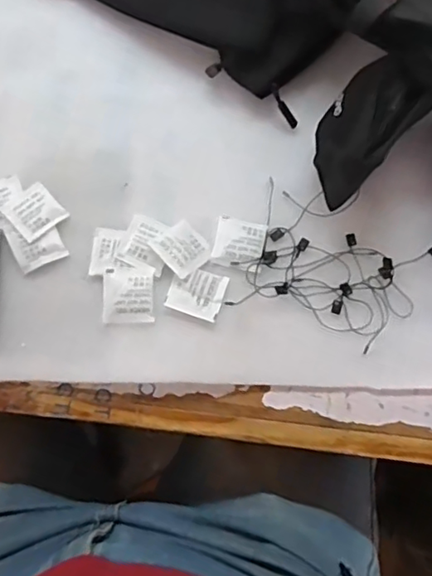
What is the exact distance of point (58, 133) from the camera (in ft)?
1.667

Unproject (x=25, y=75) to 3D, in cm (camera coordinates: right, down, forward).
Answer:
(-17.1, -19.1, 51.9)

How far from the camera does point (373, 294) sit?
462 millimetres

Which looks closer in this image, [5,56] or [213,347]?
[213,347]

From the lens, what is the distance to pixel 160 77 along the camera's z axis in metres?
0.509

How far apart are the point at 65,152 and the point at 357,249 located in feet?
0.850

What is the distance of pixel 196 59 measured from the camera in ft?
1.687

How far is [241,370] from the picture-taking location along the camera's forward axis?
45.5cm

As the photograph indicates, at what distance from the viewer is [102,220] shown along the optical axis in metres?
0.475

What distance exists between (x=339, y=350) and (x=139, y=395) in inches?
6.21

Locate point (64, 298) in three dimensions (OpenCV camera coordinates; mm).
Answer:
(-119, 8, 459)

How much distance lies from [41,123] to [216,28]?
0.561 feet

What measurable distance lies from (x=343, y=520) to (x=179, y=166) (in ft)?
1.076

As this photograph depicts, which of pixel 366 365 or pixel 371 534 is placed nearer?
pixel 366 365

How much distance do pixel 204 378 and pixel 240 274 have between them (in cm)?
8.5

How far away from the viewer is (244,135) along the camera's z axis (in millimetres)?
499

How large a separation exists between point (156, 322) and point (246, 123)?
0.617ft

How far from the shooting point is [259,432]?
449mm

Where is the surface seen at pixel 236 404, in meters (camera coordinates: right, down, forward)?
(0.016, 0.089, 0.450)

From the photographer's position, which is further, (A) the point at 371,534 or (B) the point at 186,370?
(A) the point at 371,534

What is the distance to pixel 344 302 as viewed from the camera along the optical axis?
1.517 ft
